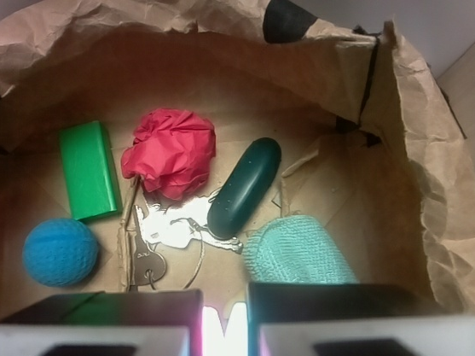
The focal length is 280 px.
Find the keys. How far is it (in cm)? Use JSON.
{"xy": [177, 231], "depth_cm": 19.0}
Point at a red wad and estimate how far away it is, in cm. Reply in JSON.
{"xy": [171, 153], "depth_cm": 15.6}
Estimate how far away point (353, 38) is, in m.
0.087
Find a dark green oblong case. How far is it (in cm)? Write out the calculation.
Location: (244, 189)
Opposite edges: (214, 235), (275, 141)
Span in pixels = sqrt((275 - 214)^2 + (235 - 141)^2) = 112 px
Actual span ≈ 7.2 cm
Depth = focal length * actual span / span in pixels = 280 * 7.2 / 112 = 18.0 cm
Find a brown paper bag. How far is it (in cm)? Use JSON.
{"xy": [431, 214], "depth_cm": 8.6}
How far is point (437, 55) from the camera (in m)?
0.188
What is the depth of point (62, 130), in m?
0.188
